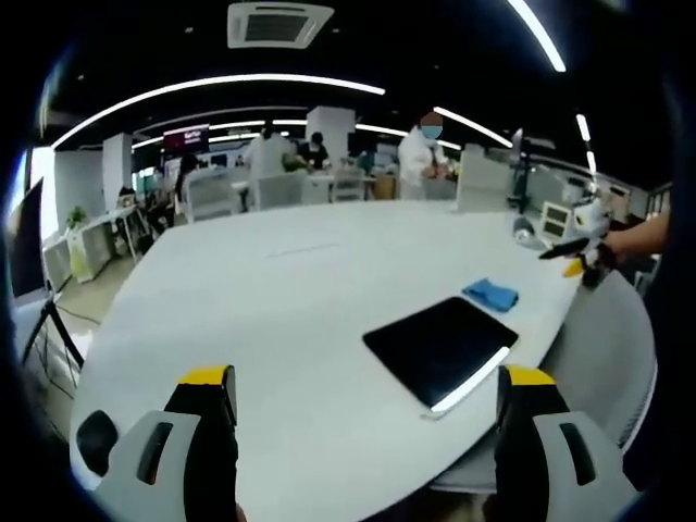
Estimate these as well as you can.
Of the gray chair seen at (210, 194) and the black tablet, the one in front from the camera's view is the black tablet.
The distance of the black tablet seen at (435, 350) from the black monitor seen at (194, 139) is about 121.6in.
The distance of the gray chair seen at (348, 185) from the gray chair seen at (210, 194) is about 81.2in.
